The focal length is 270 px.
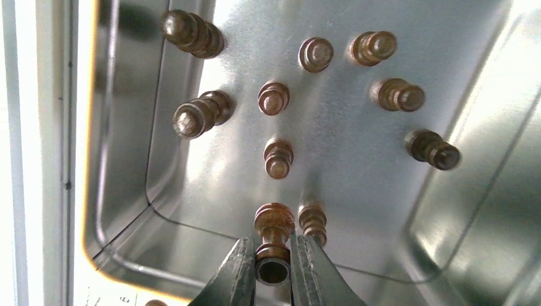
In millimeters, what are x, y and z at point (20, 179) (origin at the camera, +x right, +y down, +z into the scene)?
(-150, 14, 162)

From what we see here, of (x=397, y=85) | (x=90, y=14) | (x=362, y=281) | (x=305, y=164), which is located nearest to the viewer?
(x=90, y=14)

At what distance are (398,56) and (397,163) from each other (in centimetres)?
5.3

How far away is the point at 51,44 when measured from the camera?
14.4cm

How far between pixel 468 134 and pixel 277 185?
10.0 centimetres

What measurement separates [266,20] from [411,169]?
0.344 feet

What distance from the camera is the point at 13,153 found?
0.157 metres

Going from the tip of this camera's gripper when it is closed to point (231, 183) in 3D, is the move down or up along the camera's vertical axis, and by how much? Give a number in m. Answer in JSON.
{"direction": "up", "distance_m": 0.018}

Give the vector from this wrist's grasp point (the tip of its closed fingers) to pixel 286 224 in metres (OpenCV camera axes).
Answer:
(0.004, -0.007, 0.011)

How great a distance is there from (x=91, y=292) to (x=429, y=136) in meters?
0.232

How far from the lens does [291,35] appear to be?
128 millimetres

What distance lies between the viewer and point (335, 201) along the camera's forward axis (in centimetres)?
15.2

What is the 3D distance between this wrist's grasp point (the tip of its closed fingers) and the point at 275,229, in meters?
0.008

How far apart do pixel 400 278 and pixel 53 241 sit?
0.225 meters

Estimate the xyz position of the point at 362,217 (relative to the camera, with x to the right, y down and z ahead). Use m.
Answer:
(0.051, 0.035, 0.153)

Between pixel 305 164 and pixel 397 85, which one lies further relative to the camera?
pixel 305 164

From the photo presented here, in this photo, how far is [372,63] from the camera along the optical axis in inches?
4.81

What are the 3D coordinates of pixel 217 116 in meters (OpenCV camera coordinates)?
(-0.025, -0.018, 0.125)

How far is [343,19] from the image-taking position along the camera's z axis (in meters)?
0.124

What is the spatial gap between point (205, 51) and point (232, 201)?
80mm

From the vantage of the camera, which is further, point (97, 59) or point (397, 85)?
point (397, 85)

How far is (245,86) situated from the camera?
0.448 ft

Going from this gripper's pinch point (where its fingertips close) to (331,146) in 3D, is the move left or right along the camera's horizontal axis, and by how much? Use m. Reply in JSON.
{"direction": "right", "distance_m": 0.029}

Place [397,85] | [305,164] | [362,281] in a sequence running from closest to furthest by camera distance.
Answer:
[397,85] < [305,164] < [362,281]

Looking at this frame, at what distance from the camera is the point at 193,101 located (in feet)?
0.371

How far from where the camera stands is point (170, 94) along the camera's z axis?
14.0 cm

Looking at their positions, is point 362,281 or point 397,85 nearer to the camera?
point 397,85
